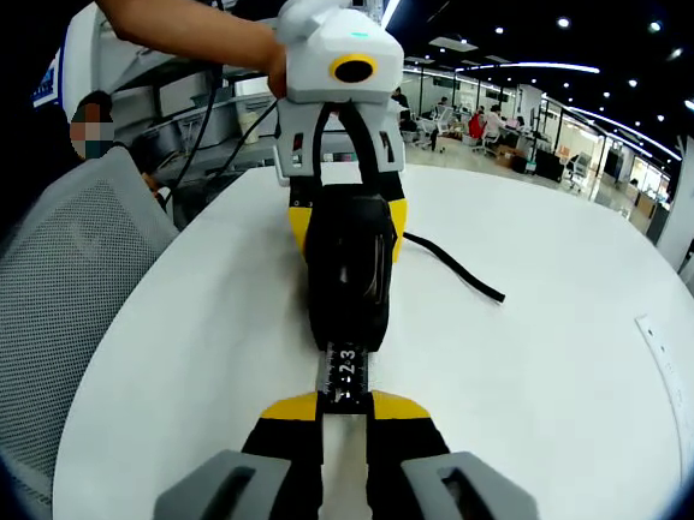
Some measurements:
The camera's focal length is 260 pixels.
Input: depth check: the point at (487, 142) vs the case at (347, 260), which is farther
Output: the point at (487, 142)
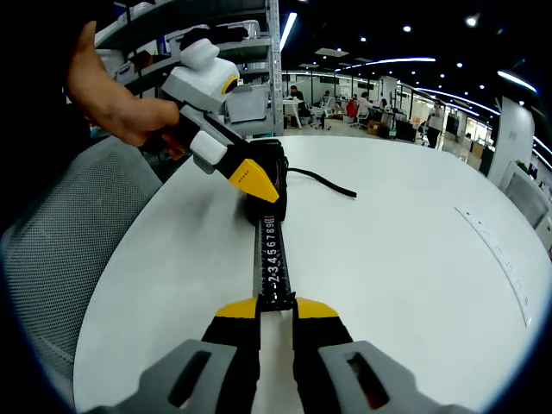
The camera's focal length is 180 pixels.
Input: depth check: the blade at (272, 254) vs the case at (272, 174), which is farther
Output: the case
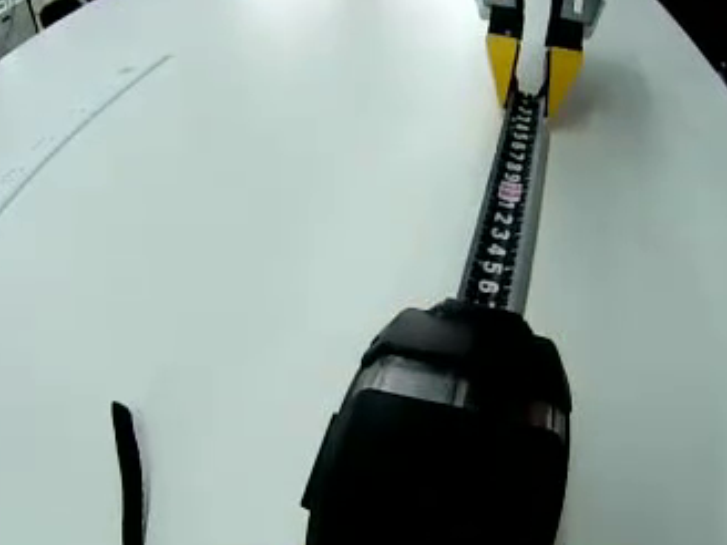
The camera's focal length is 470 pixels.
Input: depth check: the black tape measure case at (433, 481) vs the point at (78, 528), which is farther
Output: the point at (78, 528)
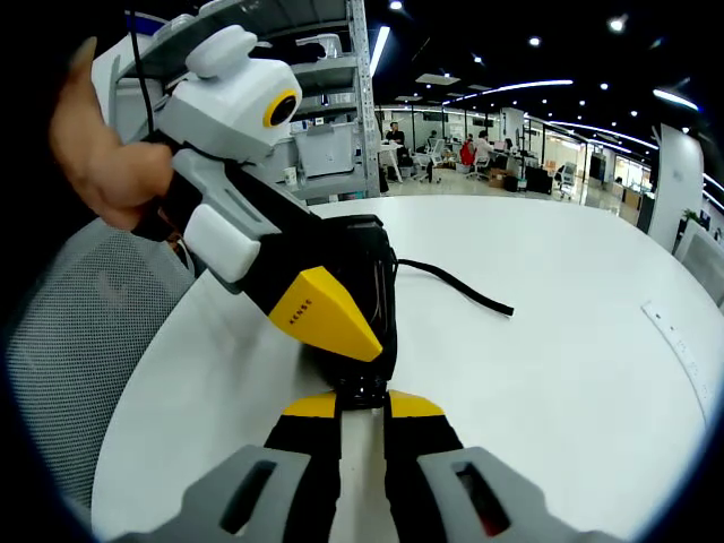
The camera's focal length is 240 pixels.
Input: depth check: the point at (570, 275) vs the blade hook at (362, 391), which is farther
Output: the point at (570, 275)
